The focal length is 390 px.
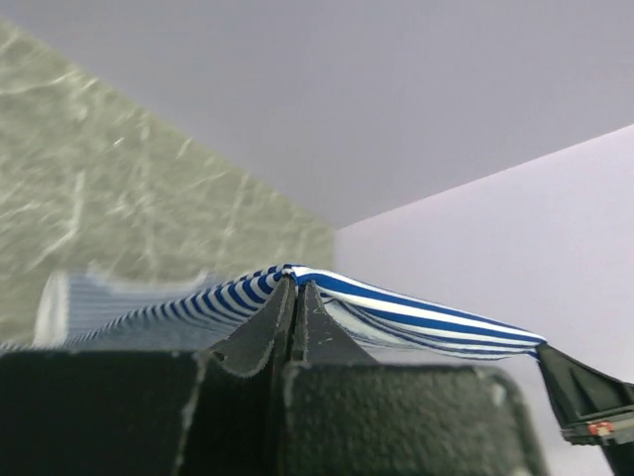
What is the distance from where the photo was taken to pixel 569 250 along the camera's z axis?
74.7cm

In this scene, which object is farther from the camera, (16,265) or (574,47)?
(574,47)

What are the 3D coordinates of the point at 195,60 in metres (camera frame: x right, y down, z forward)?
(-0.182, -0.272, 0.584)

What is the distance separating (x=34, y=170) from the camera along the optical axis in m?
0.48

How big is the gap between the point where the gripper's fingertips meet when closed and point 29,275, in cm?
44.4

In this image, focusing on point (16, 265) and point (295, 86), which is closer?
point (16, 265)

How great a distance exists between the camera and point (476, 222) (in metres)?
0.88

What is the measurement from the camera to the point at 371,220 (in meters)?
1.05

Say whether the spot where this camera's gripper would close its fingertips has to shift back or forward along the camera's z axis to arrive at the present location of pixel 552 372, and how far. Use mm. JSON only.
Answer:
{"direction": "forward", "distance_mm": 251}

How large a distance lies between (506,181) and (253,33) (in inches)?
24.72

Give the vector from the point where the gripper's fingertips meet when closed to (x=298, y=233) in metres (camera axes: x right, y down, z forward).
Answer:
(-0.035, -0.035, 0.796)

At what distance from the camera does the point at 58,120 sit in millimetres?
530

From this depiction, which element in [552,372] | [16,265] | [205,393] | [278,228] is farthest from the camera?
[278,228]

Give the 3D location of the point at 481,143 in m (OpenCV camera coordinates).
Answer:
(0.340, -0.199, 0.788)

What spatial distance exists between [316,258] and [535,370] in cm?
52.3

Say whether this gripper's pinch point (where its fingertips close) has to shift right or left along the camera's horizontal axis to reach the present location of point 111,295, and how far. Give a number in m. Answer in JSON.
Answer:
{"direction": "left", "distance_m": 0.270}

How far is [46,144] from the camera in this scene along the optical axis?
19.90 inches

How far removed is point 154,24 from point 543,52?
58.3 centimetres

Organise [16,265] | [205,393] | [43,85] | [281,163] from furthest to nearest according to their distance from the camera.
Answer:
[281,163] > [43,85] > [16,265] > [205,393]

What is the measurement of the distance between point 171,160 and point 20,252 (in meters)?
0.29

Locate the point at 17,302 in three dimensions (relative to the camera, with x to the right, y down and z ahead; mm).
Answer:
(-335, 70, 431)

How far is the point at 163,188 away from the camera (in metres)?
0.65

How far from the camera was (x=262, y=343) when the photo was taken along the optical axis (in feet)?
0.28

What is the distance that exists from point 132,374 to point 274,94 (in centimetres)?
67.1

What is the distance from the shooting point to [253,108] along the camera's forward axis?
67.6 cm

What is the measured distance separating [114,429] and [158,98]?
27.92 inches
